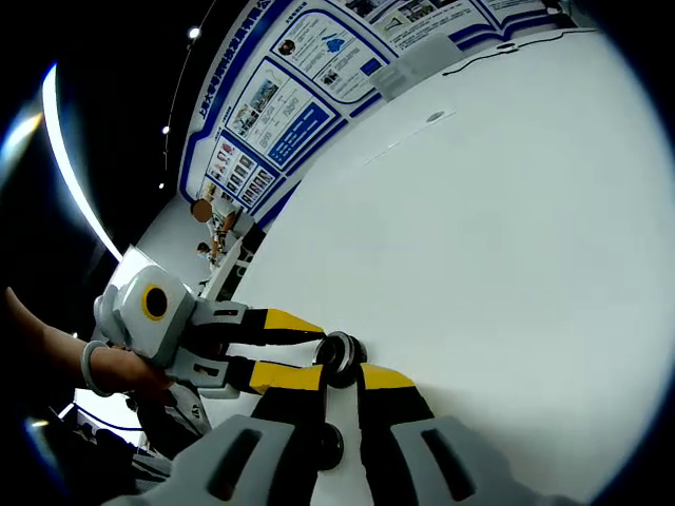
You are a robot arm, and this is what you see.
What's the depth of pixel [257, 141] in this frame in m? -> 2.36 m
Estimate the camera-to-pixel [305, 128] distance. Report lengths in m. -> 2.11 m
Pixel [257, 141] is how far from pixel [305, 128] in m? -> 0.69 m
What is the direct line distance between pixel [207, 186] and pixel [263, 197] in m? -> 1.21 m
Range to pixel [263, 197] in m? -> 3.18 m
